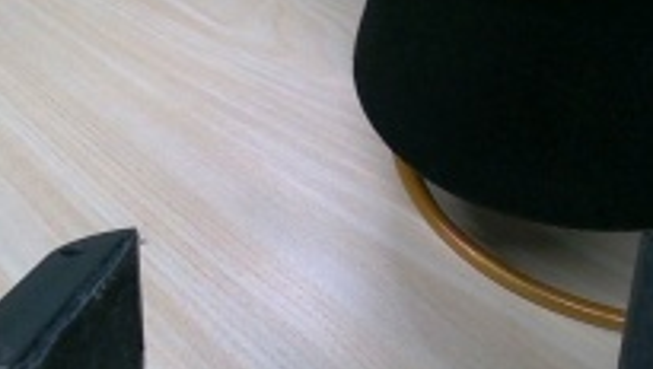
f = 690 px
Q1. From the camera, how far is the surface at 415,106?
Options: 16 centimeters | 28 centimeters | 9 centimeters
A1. 16 centimeters

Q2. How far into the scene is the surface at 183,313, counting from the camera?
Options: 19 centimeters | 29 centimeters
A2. 19 centimeters

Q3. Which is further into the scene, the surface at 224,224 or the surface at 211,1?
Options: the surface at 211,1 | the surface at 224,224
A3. the surface at 211,1

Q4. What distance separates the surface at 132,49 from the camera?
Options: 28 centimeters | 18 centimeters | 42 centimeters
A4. 28 centimeters

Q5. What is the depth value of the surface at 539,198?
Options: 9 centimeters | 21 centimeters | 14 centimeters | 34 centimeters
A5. 14 centimeters

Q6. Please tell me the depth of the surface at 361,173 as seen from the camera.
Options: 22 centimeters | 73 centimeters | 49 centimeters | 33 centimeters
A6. 22 centimeters

